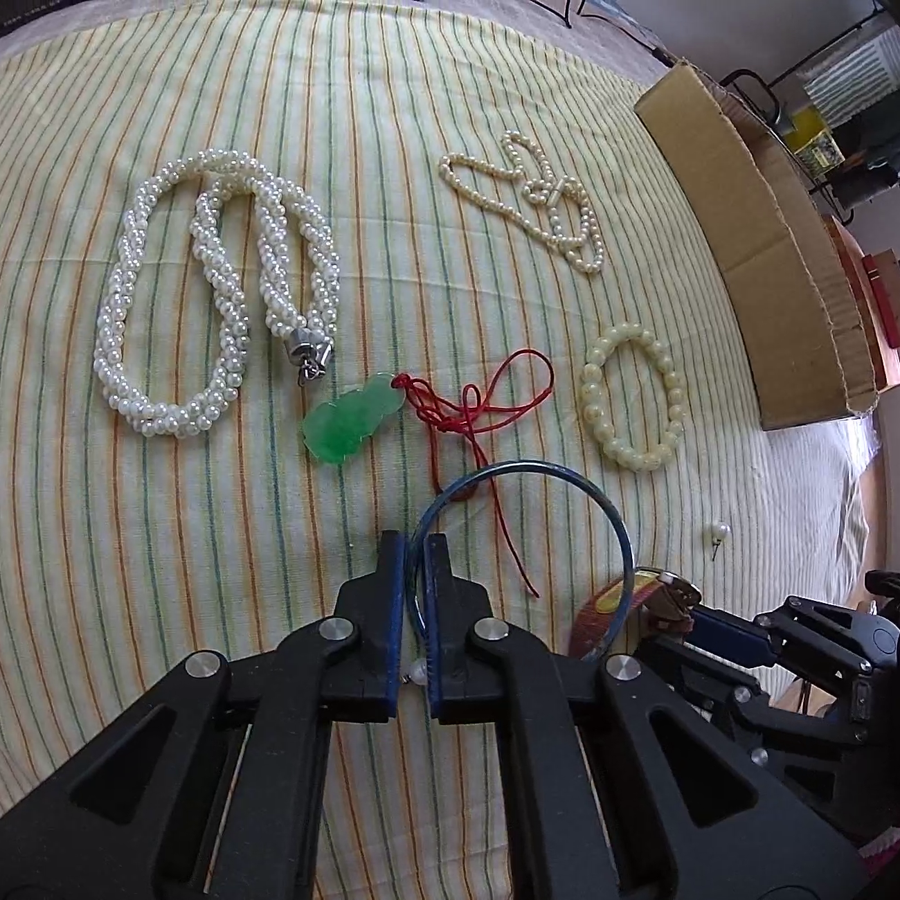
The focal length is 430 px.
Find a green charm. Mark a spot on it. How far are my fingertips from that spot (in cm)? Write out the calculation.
Where the fingertips would meet: pixel (409, 548), depth ≈ 13.1 cm
Green charm: pixel (337, 426), depth ≈ 11.4 cm
Ahead = object depth - fingertip depth = 11.4 - 13.1 = -1.7 cm
Right of the fingertips ≈ -1.9 cm
Down from the fingertips ≈ -3.8 cm
Distance = √(ahead² + right² + down²) = √((-1.7)² + (-1.9)² + (-3.8)²) = 4.6 cm
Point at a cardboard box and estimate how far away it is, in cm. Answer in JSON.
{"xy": [683, 120], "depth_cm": 17.3}
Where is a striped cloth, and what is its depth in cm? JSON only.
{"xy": [68, 598], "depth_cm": 8.3}
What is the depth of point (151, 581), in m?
0.093
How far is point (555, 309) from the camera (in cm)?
14.4
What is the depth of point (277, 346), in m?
0.114
